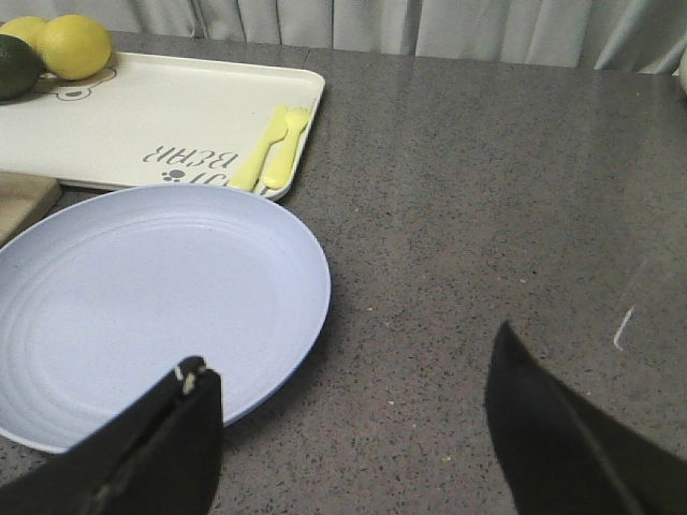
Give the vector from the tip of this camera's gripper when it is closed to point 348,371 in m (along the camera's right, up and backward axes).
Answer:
(0.002, -0.047, -0.213)

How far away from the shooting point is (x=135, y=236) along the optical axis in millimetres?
405

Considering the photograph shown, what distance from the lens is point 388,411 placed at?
1.014ft

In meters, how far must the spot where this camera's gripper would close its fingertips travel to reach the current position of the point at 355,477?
0.186

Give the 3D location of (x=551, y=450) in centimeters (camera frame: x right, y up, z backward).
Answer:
(3.3, -3.2, -8.4)

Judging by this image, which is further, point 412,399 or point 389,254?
point 389,254

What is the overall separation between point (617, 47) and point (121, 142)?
60.7cm

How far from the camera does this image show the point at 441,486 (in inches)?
10.91

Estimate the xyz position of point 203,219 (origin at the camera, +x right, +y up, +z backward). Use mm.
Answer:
(-108, 20, -417)

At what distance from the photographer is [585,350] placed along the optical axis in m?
0.347

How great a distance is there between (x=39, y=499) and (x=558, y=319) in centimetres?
35.6

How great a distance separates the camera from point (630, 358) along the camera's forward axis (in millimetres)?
343

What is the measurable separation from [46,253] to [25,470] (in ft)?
0.502

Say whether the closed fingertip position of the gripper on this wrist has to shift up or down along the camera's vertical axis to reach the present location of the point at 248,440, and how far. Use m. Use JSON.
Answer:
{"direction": "down", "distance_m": 0.076}

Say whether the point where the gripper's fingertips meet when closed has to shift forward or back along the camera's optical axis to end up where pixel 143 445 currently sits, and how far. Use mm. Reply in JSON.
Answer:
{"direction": "back", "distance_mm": 37}

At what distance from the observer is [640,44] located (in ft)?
2.238

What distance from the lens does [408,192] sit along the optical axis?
1.558ft

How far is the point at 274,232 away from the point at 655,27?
1.913 ft

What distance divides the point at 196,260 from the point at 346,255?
0.369 ft

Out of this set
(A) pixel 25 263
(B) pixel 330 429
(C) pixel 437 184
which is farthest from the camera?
(C) pixel 437 184

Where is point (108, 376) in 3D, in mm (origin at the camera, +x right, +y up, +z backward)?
(-139, -79, -321)

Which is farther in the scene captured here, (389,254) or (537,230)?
(537,230)

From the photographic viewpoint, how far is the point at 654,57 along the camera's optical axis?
691mm

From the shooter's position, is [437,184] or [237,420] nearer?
[237,420]

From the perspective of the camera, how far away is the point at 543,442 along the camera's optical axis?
0.285 ft

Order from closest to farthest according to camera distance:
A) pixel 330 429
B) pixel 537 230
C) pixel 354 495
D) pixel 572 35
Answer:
pixel 354 495
pixel 330 429
pixel 537 230
pixel 572 35

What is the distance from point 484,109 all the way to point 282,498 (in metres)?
0.475
